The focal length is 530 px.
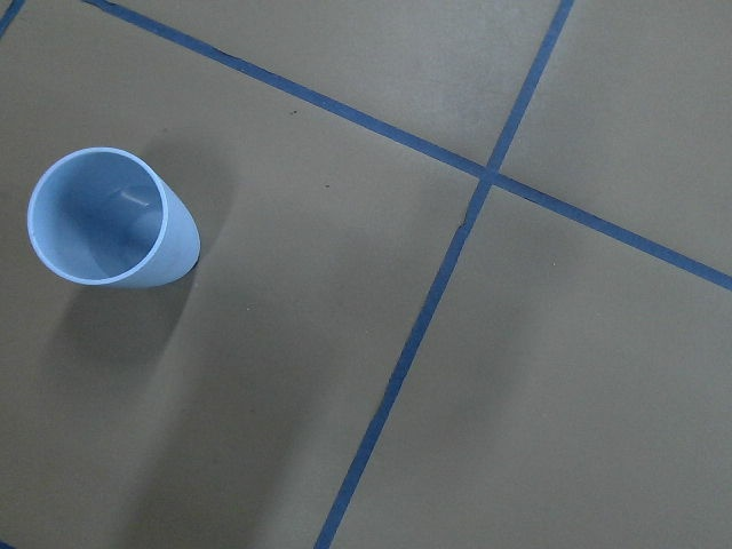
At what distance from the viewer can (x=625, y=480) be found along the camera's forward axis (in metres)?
0.38

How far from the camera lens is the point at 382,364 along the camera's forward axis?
39.0cm

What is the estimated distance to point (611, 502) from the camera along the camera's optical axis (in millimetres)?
380

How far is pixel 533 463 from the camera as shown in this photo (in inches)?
15.06

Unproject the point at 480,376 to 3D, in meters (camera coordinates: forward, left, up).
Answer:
(0.389, -0.084, -0.077)

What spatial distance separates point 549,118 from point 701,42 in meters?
0.14

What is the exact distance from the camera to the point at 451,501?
0.38m

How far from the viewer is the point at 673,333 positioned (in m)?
0.40

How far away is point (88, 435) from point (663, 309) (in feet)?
1.42

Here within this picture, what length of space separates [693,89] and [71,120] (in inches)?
19.22

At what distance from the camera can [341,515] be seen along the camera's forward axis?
0.38m

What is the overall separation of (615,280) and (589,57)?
0.587ft

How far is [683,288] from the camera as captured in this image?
0.40 meters

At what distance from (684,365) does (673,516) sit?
10.9 centimetres

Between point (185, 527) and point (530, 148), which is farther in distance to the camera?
point (530, 148)

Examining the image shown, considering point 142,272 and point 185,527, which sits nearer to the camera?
point 142,272

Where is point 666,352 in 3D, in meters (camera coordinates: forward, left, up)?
(0.393, -0.222, -0.060)

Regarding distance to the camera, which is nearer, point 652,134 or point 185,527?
point 185,527

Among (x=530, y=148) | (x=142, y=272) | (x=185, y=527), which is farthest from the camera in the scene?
(x=530, y=148)

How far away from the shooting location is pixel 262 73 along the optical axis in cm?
41.4

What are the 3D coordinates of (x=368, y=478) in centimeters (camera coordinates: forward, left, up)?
(38.0, -0.1, -14.8)

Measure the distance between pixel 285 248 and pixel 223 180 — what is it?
7.1 cm

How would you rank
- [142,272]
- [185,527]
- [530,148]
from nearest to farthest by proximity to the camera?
[142,272], [185,527], [530,148]
